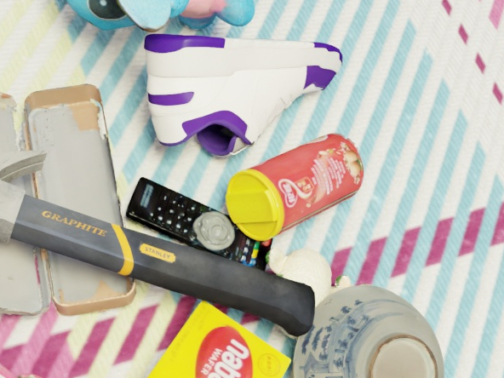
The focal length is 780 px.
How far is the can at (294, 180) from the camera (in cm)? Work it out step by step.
Edges: (229, 217), (361, 160)
Actual size across the view: about 13.4 cm
Size in the image = sqrt((361 - 229)^2 + (217 - 160)^2) = 144 px
Depth = focal length * actual size / size in the image = 780 * 13.4 / 144 = 72.6 cm
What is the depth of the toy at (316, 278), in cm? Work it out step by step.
Edges: (273, 247), (332, 293)
Actual size across the view: about 6.8 cm
Size in the image = sqrt((332 - 273)^2 + (293 - 247)^2) = 75 px
Depth = focal length * actual size / size in the image = 780 * 6.8 / 75 = 70.7 cm
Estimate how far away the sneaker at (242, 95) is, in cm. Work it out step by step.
Edges: (144, 48), (343, 59)
Actual size across the view: about 19.2 cm
Size in the image = sqrt((343 - 144)^2 + (59 - 48)^2) = 199 px
Depth = focal length * actual size / size in the image = 780 * 19.2 / 199 = 75.3 cm
